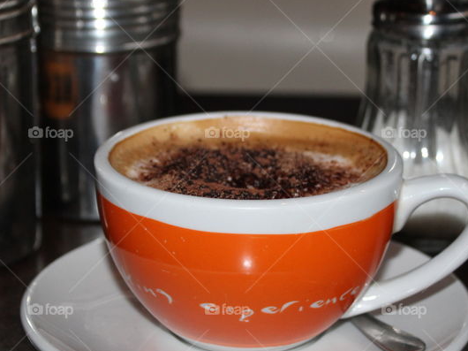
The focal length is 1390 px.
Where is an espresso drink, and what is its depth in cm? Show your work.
Position in the image: (247, 157)
Endpoints: (112, 157), (385, 160)
Size in pixels = sqrt((385 - 112)**2 + (160 - 157)**2) = 273 px
True size ~ 10.0 cm
Depth = focal length * true size / size in pixels = 1390 * 10.0 / 273 = 50.9 cm
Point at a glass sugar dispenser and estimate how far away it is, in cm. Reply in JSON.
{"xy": [432, 93], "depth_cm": 57.4}
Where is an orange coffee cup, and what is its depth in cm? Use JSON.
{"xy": [267, 237], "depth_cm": 45.0}
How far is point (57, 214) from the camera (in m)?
0.603
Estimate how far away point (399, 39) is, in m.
0.570
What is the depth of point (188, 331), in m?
0.474
